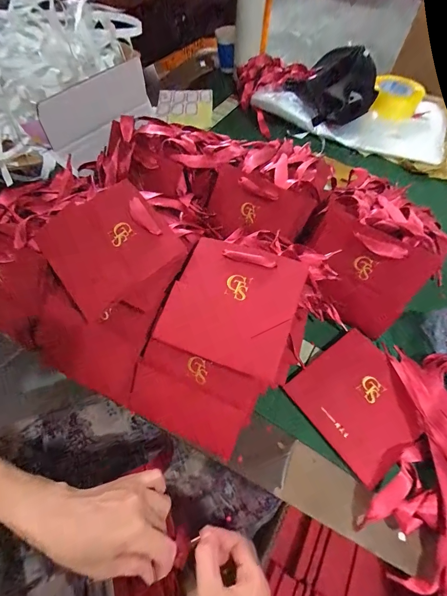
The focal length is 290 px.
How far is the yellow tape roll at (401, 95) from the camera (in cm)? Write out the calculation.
Edges: (375, 84), (425, 94)
Physical size ~ 12.5 cm
Size in the image = sqrt((425 - 375)**2 + (94 - 84)**2) = 51 px
Distance = focal length * physical size / size in the image = 290 * 12.5 / 51 = 71.1 cm
